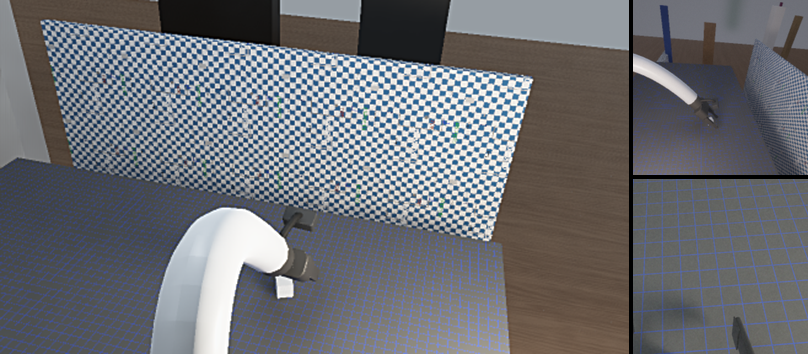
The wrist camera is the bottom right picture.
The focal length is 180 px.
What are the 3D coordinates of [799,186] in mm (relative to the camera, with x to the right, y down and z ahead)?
(93, -96, 239)

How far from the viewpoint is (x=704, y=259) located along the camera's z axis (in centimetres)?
18.0

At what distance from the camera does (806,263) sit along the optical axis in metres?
0.191

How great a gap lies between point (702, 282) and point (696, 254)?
31 mm

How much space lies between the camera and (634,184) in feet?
0.704

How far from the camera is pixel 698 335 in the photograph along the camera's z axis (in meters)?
0.148

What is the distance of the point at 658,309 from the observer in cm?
15.2

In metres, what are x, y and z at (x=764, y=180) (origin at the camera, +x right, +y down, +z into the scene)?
(0.052, -0.105, 0.238)

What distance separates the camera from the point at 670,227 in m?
0.192

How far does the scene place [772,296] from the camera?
17.2 cm

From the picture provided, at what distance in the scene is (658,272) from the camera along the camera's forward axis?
0.550ft

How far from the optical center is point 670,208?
204mm

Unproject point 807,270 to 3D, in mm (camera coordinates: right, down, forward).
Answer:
(83, 4, 188)
